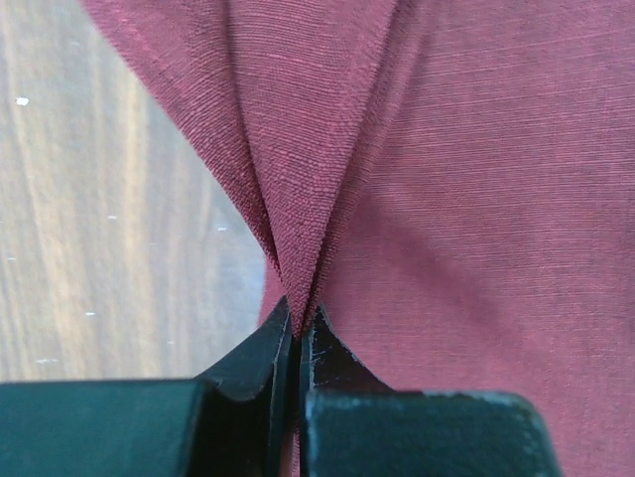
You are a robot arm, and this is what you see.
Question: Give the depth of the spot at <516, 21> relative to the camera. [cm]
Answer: Its depth is about 14 cm.

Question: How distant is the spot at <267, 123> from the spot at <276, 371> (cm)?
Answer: Estimated: 10 cm.

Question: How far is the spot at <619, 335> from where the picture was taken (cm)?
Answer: Estimated at 15 cm.

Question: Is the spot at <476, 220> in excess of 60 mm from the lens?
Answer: Yes.

